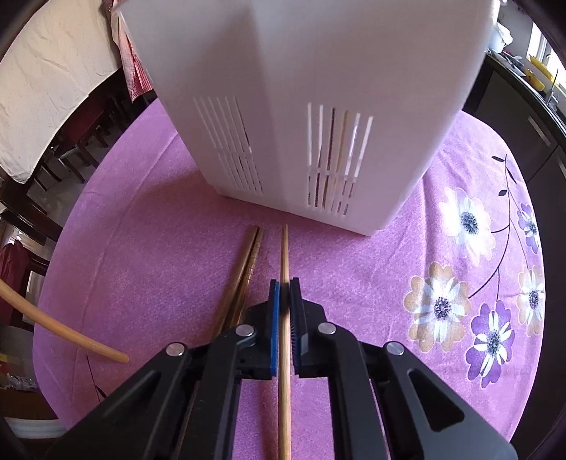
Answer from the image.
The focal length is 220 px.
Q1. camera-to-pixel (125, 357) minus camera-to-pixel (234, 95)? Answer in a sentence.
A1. The distance from the camera to pixel (125, 357) exceeds that to pixel (234, 95) by 4.1 centimetres.

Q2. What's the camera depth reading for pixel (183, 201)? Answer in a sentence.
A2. The camera depth at pixel (183, 201) is 17.7 centimetres.

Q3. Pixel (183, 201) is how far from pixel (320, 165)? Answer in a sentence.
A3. The distance separating pixel (320, 165) and pixel (183, 201) is roughly 12.9 centimetres.

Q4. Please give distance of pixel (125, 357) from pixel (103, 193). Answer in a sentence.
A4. From pixel (125, 357) to pixel (103, 193) it is 18.8 centimetres.

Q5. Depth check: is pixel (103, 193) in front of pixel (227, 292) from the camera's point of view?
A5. No.

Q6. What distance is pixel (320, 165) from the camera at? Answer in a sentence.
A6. From where the picture was taken, pixel (320, 165) is about 10.0 centimetres away.

